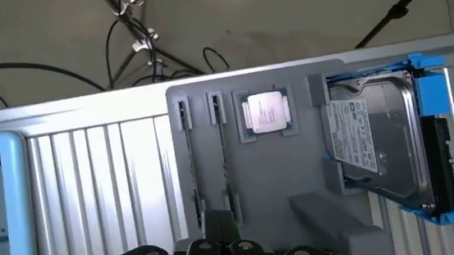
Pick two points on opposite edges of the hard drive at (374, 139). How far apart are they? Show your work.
Physical span ≈ 10.0 cm
Edge pixels: (363, 77), (385, 195)
Span in the image = √((385 - 363)² + (195 - 77)²) = 120 px
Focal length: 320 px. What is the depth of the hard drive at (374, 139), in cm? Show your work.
Distance from the camera = focal length × physical span / span in the image = 320 × 10.0 / 120 = 26.7 cm
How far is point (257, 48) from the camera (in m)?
1.24
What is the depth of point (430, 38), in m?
0.38
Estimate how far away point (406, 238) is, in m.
0.37
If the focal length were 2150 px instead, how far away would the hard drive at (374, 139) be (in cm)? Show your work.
Distance from the camera = focal length × physical span / span in the image = 2150 × 10.0 / 120 = 179.2 cm
